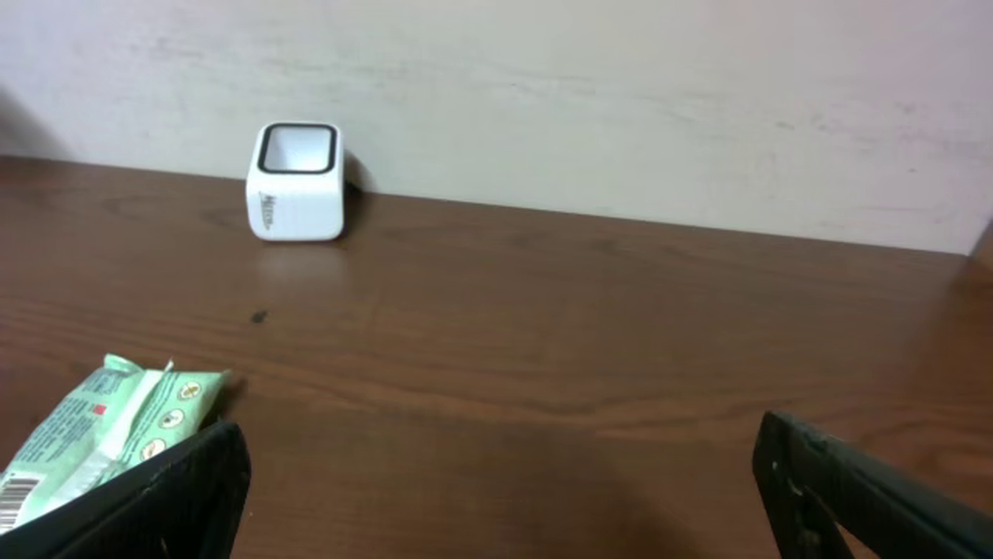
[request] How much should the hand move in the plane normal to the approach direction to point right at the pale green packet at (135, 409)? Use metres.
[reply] Move 0.192 m left and 0.104 m down.
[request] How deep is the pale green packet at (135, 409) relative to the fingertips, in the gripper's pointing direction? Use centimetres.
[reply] 14.1 cm.
